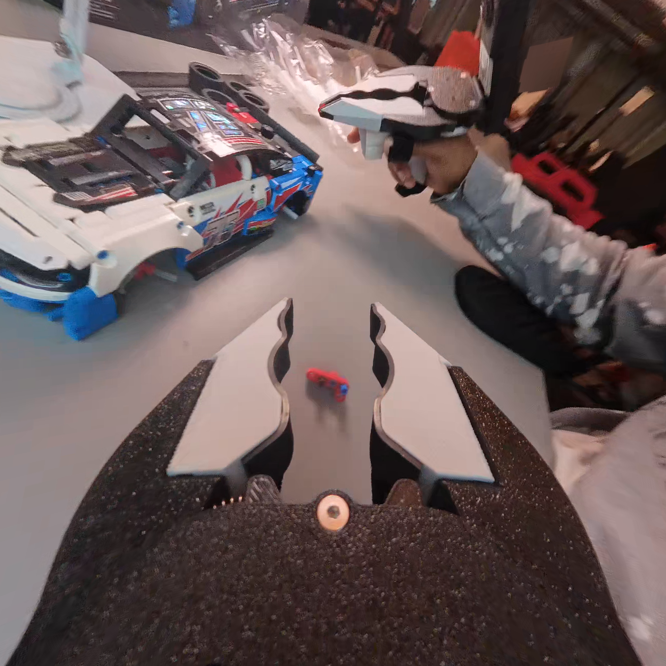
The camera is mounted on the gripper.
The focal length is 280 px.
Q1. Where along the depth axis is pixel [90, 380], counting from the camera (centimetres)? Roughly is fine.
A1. 15 cm

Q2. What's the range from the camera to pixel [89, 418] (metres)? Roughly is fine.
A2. 0.14 m

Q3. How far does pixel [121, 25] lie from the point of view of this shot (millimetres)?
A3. 370 mm

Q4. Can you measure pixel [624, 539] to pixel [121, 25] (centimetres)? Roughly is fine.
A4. 75 cm

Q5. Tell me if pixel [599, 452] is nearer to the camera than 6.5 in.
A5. no

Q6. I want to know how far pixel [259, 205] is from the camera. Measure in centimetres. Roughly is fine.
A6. 24 cm

